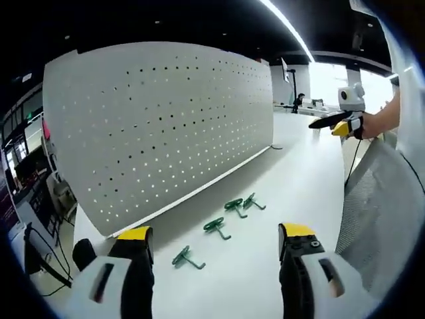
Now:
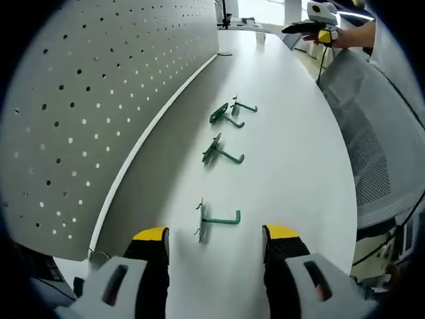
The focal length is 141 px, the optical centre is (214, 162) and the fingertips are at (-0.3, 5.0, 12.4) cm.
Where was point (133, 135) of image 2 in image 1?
[173, 196]
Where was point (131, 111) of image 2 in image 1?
[179, 181]
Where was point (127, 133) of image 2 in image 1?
[171, 193]
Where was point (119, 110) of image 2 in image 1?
[172, 178]
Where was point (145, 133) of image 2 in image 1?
[180, 200]
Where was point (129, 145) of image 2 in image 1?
[167, 201]
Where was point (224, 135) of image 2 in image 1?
[227, 220]
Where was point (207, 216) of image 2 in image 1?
[186, 256]
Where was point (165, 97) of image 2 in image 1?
[206, 179]
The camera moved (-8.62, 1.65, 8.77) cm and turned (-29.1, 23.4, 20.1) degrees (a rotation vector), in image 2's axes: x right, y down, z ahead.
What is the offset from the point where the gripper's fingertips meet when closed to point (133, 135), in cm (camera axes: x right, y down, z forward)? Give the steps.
In image 1: (173, 196)
Lens distortion: too large to triangulate
Depth ≈ 18.4 cm
Right of the camera ≈ -12.3 cm
Down from the camera ≈ -3.9 cm
From the fingertips = (right, down, depth) - fingertips = (-12.3, -3.9, 18.4) - (-0.3, 5.0, 12.4) = (-12.0, -8.9, 6.0) cm
If I closed now, would that point be between the fingertips? no
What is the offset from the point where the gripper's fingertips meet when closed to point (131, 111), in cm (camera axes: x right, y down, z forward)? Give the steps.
In image 1: (179, 181)
Lens distortion: too large to triangulate
Depth ≈ 16.6 cm
Right of the camera ≈ -11.9 cm
Down from the camera ≈ -7.2 cm
From the fingertips = (right, down, depth) - fingertips = (-11.9, -7.2, 16.6) - (-0.3, 5.0, 12.4) = (-11.6, -12.2, 4.2) cm
If I closed now, would that point be between the fingertips? no
